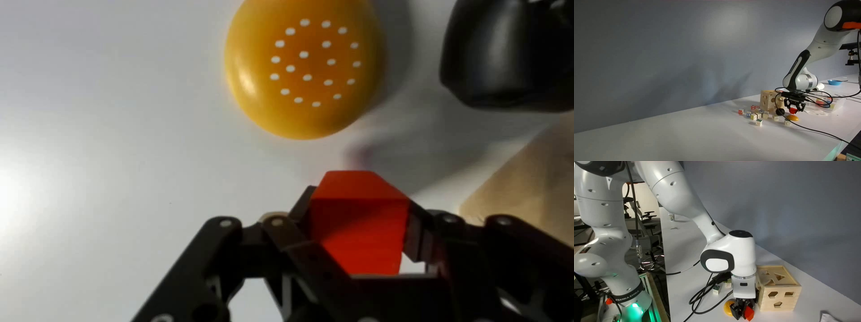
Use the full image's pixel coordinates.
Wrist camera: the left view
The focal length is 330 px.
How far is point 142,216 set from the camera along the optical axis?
7.47 inches

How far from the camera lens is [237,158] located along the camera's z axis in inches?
6.86

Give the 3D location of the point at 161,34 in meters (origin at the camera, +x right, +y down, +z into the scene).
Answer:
(-0.056, -0.056, 0.143)

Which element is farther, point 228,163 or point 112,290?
point 112,290

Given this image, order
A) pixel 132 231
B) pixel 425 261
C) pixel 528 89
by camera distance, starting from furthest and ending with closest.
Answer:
1. pixel 132 231
2. pixel 425 261
3. pixel 528 89

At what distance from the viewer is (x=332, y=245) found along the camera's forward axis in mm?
149

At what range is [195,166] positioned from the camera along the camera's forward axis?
175mm

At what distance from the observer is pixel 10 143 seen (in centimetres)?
16.4

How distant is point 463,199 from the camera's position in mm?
195

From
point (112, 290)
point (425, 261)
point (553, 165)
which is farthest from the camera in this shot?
point (112, 290)

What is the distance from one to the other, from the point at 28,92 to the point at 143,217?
0.083m

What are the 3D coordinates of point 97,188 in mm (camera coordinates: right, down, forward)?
(-105, 13, 179)

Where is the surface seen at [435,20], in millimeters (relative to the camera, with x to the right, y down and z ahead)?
(64, -63, 145)

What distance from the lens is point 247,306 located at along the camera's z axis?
9.18 inches

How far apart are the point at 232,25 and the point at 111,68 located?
0.198 ft

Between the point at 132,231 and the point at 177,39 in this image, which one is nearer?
the point at 177,39

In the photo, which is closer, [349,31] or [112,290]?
[349,31]

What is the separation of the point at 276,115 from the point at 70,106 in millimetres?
100

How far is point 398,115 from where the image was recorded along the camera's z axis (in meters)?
0.166

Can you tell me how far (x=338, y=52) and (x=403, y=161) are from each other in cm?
7.9

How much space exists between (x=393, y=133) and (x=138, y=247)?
0.539ft

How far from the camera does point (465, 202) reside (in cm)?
19.6

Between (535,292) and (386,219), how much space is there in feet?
0.181
